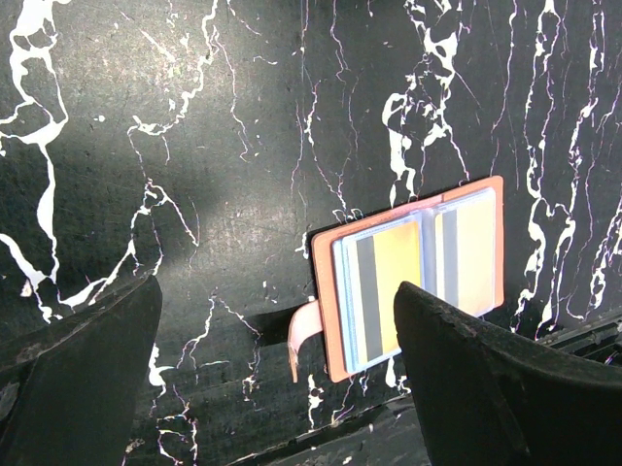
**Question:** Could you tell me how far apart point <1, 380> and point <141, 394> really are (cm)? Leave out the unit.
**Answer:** 17.1

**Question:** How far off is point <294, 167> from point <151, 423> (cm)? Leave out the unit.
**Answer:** 16.1

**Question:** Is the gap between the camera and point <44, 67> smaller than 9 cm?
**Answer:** nope

